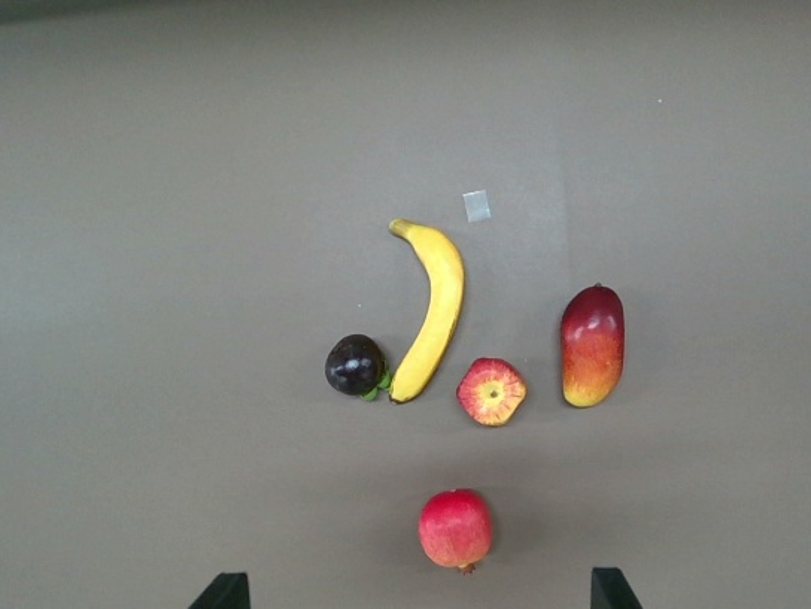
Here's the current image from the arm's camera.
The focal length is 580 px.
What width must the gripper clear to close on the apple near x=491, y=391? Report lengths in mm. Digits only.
61
